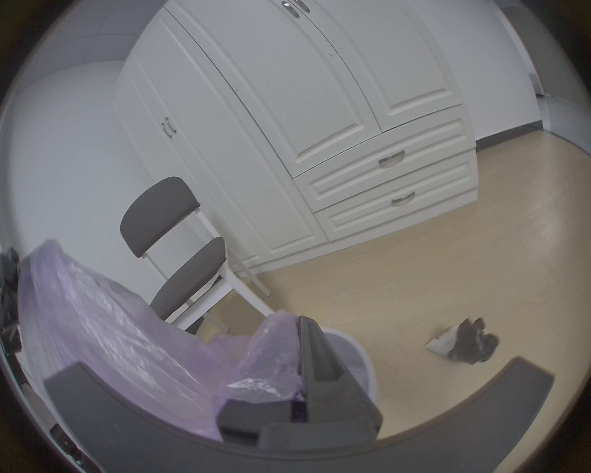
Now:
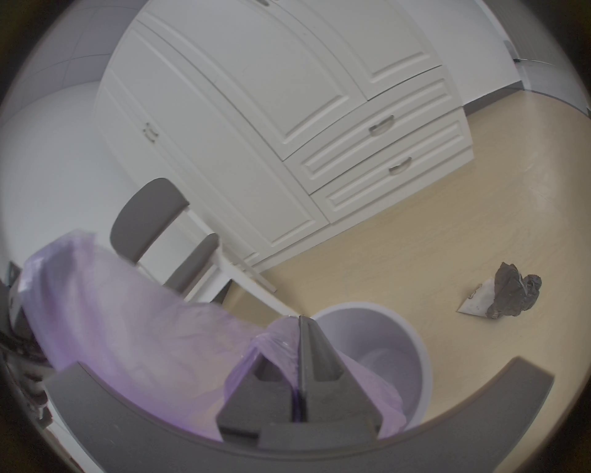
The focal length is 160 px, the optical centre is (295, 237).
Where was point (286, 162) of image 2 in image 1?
[296, 180]
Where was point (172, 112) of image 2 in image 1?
[192, 112]
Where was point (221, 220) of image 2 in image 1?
[226, 221]
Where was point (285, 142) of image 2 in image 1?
[297, 161]
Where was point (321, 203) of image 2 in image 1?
[323, 222]
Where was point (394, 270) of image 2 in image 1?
[378, 298]
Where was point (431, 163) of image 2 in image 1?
[433, 200]
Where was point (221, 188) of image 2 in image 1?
[231, 193]
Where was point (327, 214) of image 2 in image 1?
[327, 233]
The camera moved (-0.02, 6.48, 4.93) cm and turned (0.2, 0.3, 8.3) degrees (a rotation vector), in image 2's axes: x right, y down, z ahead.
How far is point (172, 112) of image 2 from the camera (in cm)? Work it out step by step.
Match in image 1: (192, 112)
Lens distortion: too large to triangulate
Depth ≈ 49.1 cm
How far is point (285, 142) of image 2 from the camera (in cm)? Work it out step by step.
Match in image 1: (297, 161)
Lens distortion: too large to triangulate
Depth ≈ 56.4 cm
